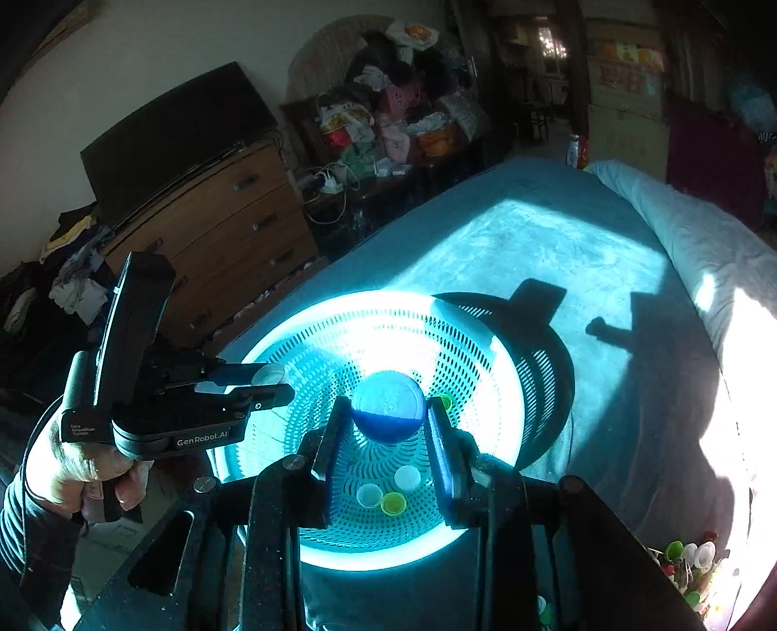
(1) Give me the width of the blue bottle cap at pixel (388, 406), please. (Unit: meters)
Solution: 0.028 m, roughly.
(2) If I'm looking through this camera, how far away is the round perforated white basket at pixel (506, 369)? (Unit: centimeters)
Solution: I'd say 29.8 cm.
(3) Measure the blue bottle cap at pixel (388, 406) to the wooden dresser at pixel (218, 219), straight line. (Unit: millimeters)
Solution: Roughly 1131 mm in a straight line.
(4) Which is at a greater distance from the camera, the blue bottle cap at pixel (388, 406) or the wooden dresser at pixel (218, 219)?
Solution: The wooden dresser is further.
